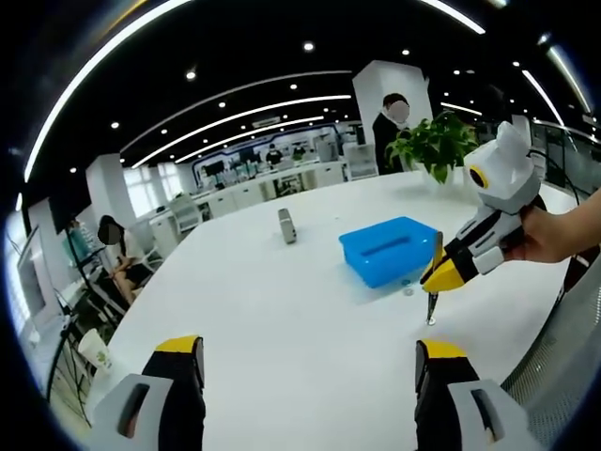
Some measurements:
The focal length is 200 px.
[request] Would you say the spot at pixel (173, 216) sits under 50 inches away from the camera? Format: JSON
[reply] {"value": false}
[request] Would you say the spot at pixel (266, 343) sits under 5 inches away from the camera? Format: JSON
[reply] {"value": false}
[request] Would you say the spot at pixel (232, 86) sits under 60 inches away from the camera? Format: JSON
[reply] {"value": false}
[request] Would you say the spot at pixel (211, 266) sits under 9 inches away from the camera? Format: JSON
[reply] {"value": false}
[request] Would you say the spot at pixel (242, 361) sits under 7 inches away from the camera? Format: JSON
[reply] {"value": false}
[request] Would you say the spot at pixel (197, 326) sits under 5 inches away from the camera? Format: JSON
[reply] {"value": false}
